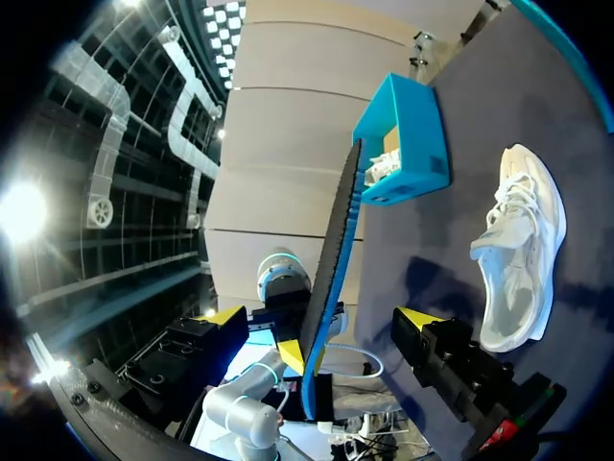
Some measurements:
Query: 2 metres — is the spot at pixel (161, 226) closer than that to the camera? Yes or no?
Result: no
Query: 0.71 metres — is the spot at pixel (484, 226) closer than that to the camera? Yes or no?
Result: yes
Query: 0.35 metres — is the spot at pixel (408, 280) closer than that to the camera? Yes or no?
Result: no
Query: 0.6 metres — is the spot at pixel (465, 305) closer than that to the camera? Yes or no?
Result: yes
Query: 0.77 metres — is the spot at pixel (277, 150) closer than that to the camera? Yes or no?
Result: no
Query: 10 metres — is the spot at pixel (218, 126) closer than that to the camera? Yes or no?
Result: yes
